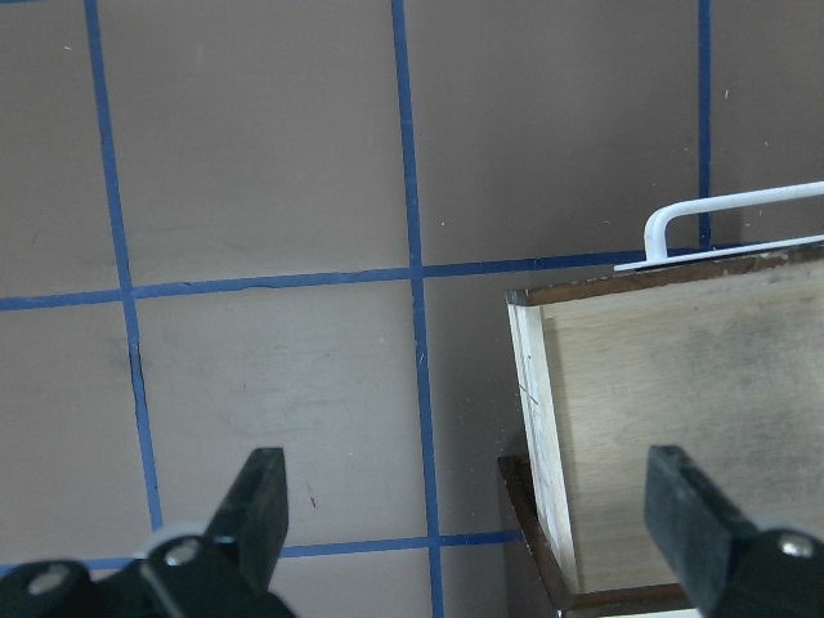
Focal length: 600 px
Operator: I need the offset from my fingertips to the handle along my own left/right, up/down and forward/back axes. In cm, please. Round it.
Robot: I'd say 12cm to the right, 5cm up and 21cm forward.
